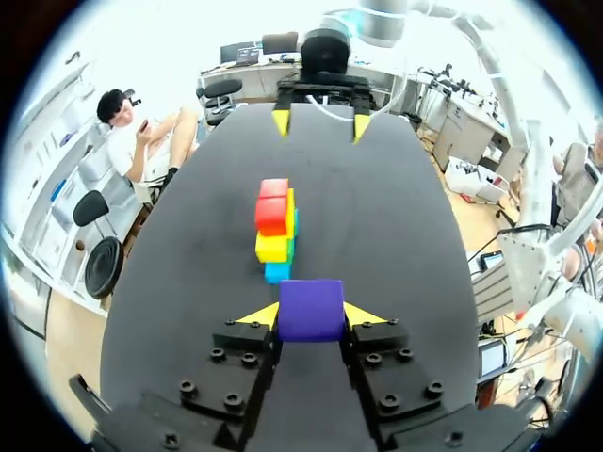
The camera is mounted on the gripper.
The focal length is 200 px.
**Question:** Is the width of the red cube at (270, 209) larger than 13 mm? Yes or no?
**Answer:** Yes

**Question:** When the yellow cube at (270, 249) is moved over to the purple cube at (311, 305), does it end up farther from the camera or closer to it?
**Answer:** Closer

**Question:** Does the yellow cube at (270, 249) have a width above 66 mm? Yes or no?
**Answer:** No

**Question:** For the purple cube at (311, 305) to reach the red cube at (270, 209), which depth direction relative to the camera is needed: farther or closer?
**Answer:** Farther

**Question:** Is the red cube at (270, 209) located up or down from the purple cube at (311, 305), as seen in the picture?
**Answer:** Up

